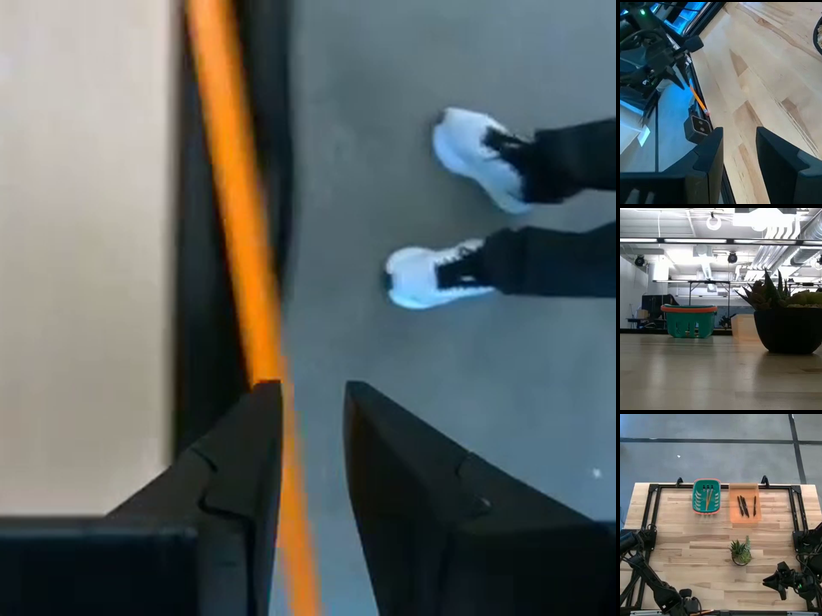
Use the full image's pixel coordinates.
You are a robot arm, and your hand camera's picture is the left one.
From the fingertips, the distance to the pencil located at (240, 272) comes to 36 mm.
